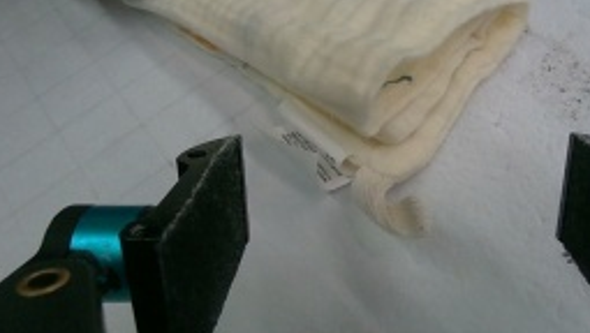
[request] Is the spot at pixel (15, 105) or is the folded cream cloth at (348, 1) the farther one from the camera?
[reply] The spot at pixel (15, 105) lies farther out.
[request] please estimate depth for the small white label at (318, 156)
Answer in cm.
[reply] I'd estimate 15.3 centimeters.
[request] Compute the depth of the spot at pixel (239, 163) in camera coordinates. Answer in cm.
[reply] Depth: 10.5 centimeters.
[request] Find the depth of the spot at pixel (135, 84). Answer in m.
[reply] Around 0.183 meters.
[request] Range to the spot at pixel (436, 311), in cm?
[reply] 12.5 centimeters from the camera.
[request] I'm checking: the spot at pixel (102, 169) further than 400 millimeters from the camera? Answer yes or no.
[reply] no
